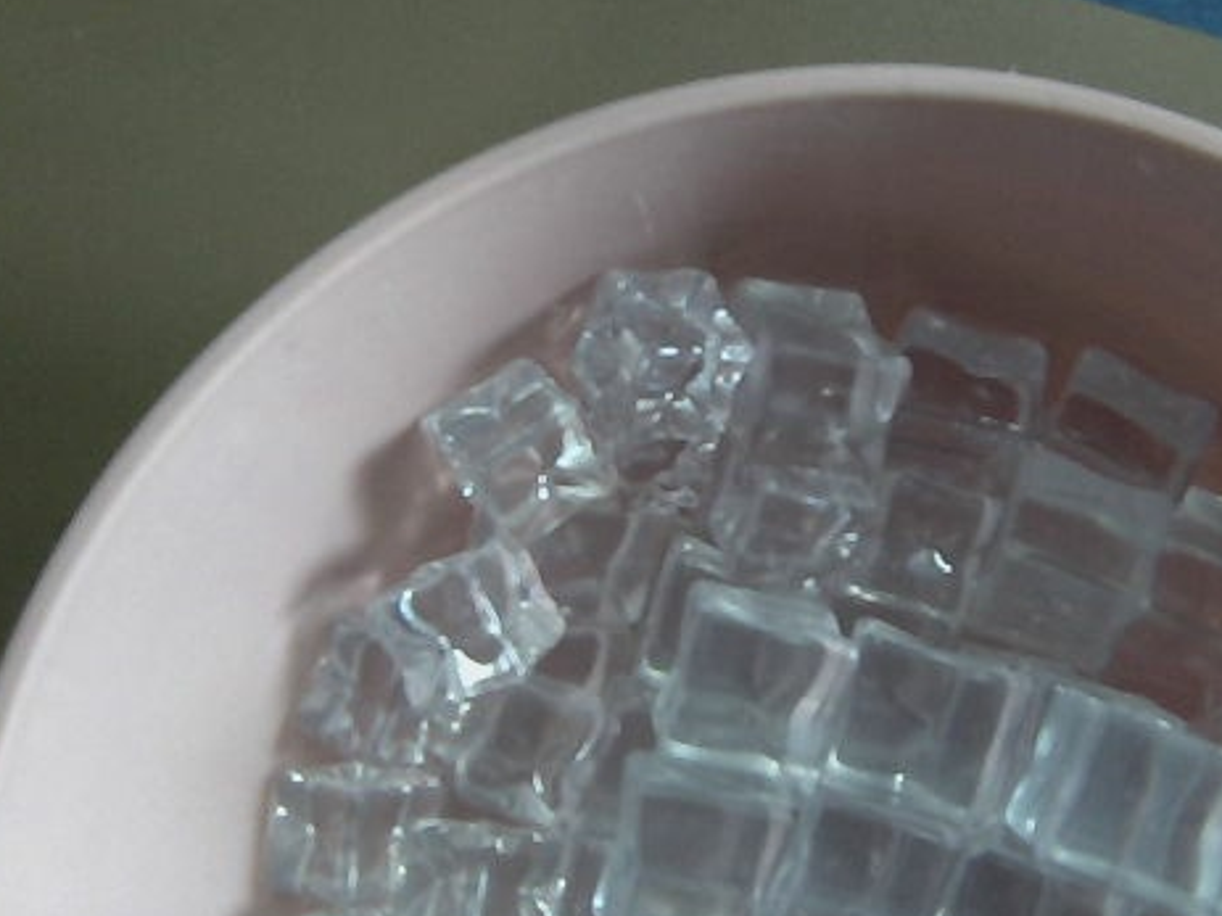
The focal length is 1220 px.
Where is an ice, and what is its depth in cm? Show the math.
Pixel: (515, 444)
Edge pixels: (479, 384), (562, 519)
Apparent span = sqrt((562 - 479)**2 + (519 - 384)**2) = 158 px
Real span ~ 2.3 cm
Depth = focal length * real span / apparent span = 1220 * 2.3 / 158 = 17.8 cm
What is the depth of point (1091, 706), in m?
0.158
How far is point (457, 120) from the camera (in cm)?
23.0
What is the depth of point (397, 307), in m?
0.145
